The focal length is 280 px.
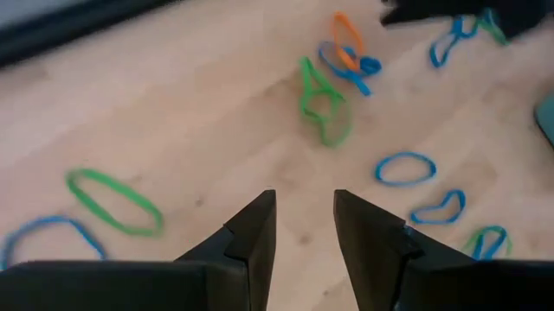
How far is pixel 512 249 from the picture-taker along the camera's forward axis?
320mm

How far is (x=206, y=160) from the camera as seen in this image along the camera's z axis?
0.242 metres

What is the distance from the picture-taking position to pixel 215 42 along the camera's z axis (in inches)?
10.39

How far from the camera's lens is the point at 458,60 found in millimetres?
353

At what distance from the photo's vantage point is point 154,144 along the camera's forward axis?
0.232 m

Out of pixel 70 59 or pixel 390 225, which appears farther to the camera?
pixel 70 59

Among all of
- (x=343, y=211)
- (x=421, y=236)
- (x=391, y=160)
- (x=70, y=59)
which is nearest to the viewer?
(x=421, y=236)

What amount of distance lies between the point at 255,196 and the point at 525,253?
0.326 m

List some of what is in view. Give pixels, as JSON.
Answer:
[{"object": "green band", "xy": [322, 103]}]

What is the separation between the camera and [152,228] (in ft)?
0.724

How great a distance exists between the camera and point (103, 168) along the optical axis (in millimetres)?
219

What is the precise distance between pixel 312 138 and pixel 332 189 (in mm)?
53

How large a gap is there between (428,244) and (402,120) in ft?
0.892

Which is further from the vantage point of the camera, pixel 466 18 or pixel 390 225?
pixel 466 18

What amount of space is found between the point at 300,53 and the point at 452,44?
0.214 metres

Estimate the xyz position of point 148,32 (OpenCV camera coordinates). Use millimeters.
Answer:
(-117, -112, 248)

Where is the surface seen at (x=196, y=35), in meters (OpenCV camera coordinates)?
(-0.077, -0.114, 0.260)

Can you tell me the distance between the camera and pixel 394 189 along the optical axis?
0.290m
